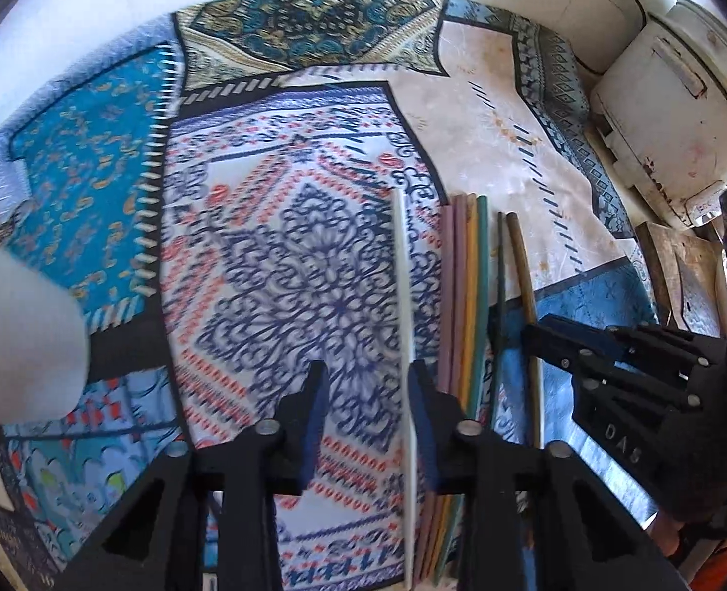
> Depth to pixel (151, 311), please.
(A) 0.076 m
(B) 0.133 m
B
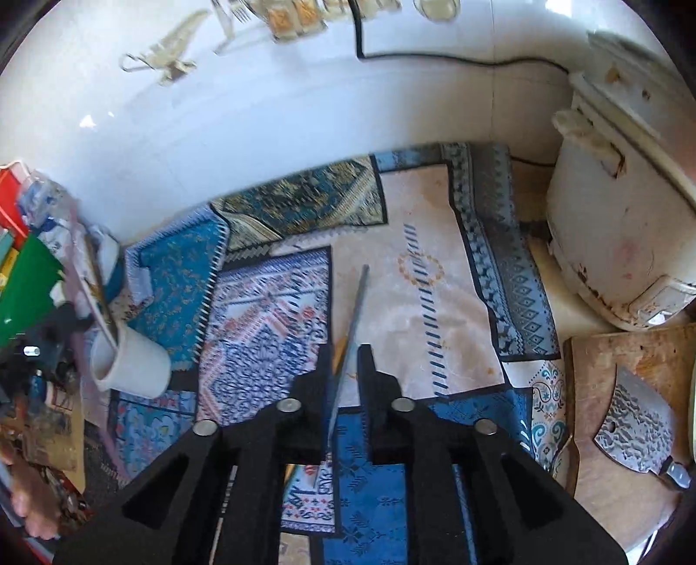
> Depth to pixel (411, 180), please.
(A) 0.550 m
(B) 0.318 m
B
